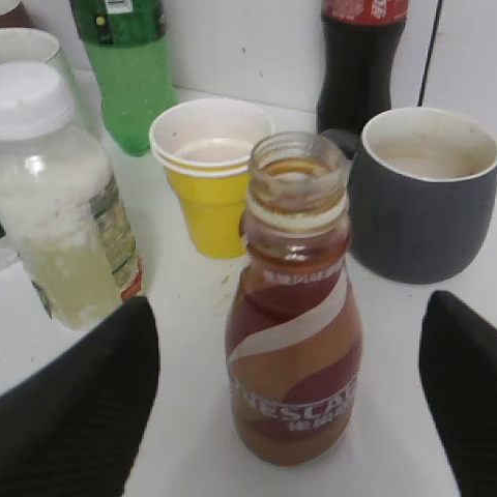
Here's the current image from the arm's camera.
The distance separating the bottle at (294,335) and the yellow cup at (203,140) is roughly 7 inches.
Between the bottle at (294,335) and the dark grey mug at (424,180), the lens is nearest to the bottle.
